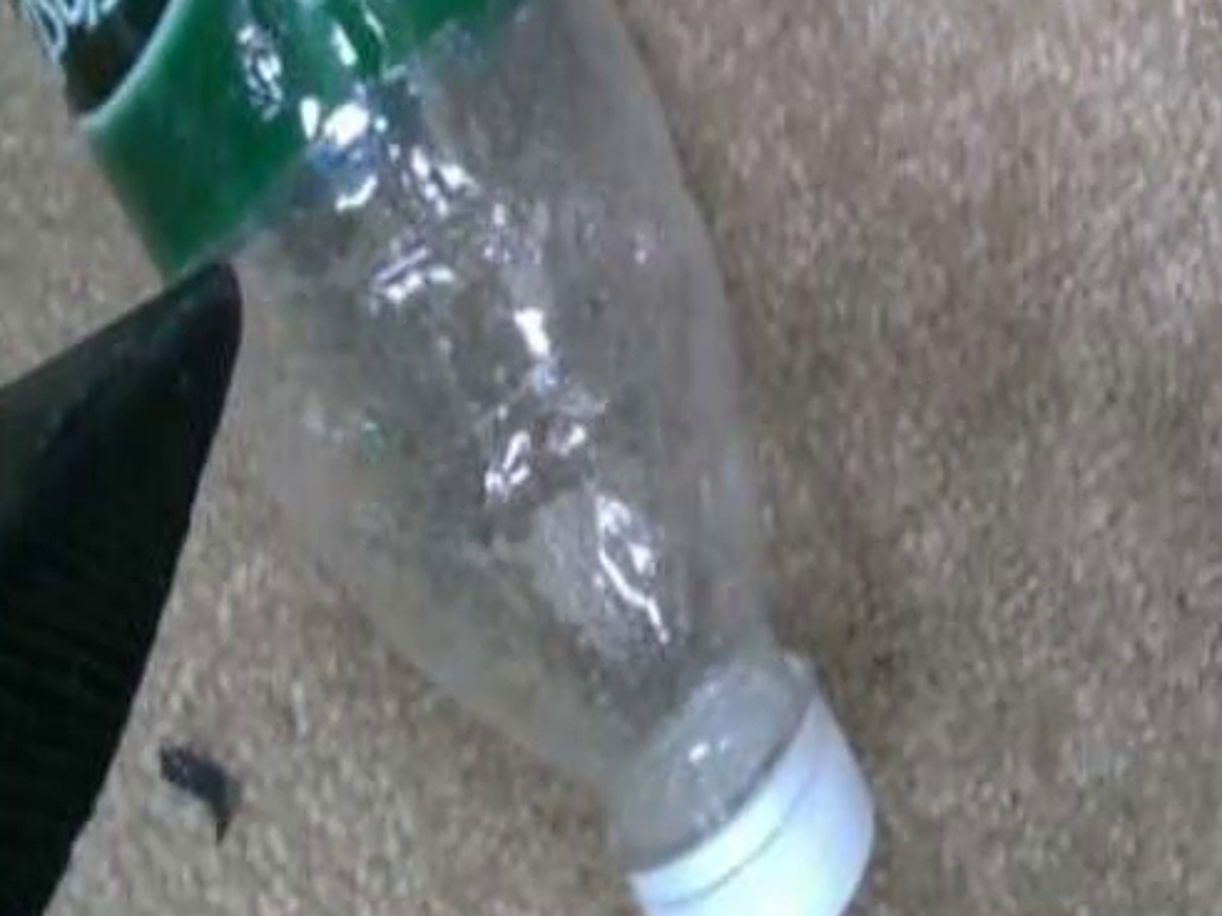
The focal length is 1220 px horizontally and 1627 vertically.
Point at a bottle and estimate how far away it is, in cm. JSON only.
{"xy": [416, 207], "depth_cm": 14.0}
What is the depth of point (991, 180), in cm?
18.1
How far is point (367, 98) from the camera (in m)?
0.137
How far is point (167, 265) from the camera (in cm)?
14.6
